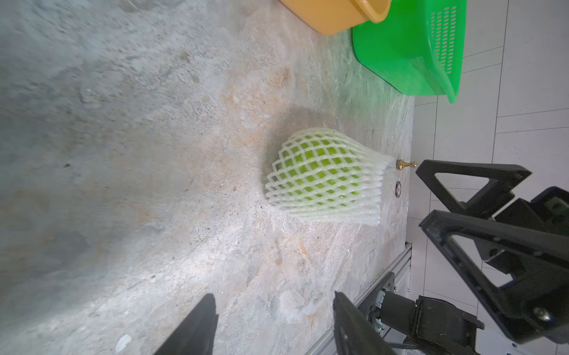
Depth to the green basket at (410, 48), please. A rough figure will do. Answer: 23 centimetres
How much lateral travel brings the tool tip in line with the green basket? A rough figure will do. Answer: 16 centimetres right
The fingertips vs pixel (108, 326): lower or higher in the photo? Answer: higher
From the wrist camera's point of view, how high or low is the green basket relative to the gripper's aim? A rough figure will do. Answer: 12 centimetres up
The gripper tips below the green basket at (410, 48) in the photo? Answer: yes
